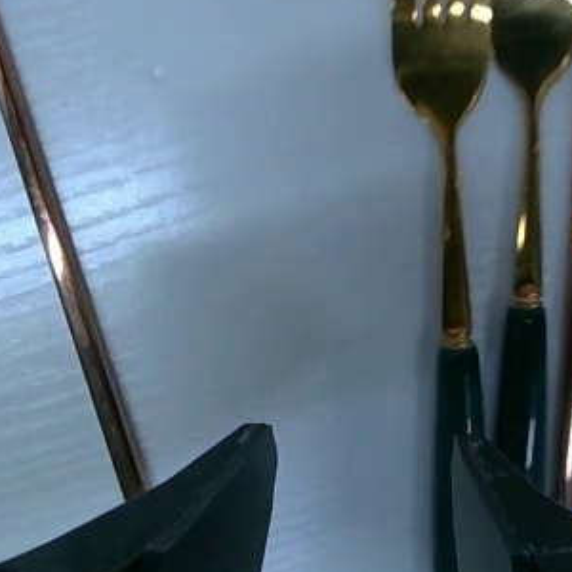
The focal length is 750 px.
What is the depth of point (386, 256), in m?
0.186
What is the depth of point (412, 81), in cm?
17.7
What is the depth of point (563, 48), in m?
0.182
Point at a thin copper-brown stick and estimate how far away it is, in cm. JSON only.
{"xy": [8, 86], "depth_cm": 16.1}
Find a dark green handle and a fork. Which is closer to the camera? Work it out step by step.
Dark green handle: at (521, 429), depth ≈ 19.8 cm
Fork: at (439, 31), depth ≈ 17.5 cm
Compare the depths: 17.5 < 19.8
Closer: fork
